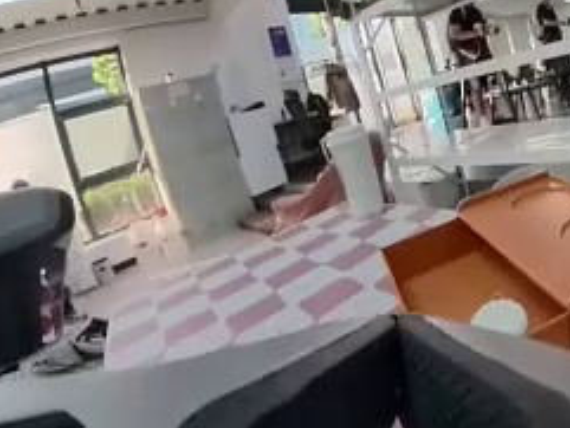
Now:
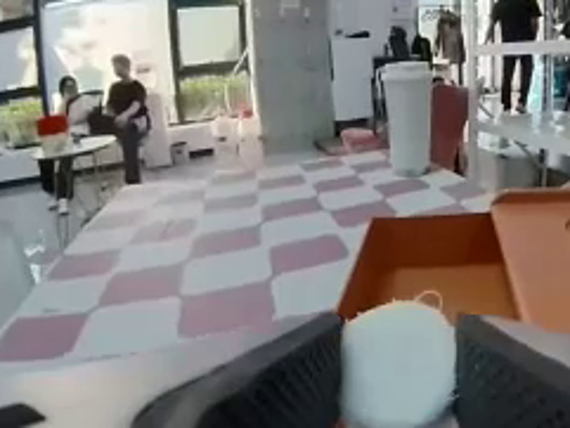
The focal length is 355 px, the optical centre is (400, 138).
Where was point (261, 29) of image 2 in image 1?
[155, 123]
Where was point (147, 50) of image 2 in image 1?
[43, 170]
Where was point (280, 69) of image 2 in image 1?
[183, 159]
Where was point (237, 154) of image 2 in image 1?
[163, 256]
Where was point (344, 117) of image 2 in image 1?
[259, 190]
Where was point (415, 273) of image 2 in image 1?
[422, 278]
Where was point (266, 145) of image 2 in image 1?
[189, 239]
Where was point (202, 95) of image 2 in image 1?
[108, 205]
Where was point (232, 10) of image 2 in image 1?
[121, 110]
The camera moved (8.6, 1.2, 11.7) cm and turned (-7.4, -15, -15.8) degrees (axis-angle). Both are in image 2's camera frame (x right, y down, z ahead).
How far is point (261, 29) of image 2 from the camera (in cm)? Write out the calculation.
Match in image 1: (155, 123)
Lens distortion: too large to triangulate
Depth ≈ 385.4 cm
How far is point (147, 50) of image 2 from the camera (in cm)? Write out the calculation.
Match in image 1: (43, 170)
Lens distortion: too large to triangulate
Depth ≈ 381.8 cm
